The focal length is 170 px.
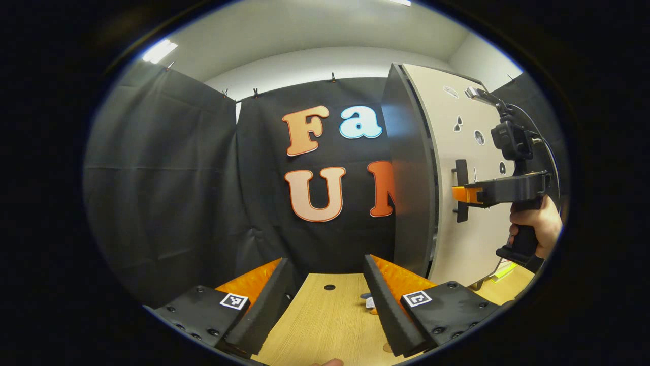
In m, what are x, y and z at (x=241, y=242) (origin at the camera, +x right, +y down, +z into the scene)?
(-0.433, 0.346, 0.738)

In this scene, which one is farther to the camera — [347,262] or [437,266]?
[347,262]

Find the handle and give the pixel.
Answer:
(461,175)

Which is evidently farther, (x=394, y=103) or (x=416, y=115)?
(x=394, y=103)

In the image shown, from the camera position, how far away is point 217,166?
67.9 cm

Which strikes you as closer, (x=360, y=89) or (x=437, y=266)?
(x=437, y=266)

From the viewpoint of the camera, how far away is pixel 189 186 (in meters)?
0.51

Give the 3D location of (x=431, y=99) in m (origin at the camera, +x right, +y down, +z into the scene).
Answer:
(0.286, -0.254, 0.300)

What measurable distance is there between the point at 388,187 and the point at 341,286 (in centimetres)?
61.0

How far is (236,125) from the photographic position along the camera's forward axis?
0.83 meters

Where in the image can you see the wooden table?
(325, 319)

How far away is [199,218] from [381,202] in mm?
841

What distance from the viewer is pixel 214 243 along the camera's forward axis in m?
0.57

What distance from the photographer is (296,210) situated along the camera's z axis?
0.85 metres

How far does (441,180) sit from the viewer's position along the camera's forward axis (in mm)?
303

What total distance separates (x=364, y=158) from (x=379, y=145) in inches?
4.45

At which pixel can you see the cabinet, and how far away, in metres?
(406, 173), 0.476 metres

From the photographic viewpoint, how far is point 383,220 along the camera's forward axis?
0.76 meters

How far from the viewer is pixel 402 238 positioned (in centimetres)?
53.7

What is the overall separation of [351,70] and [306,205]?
1.05 m
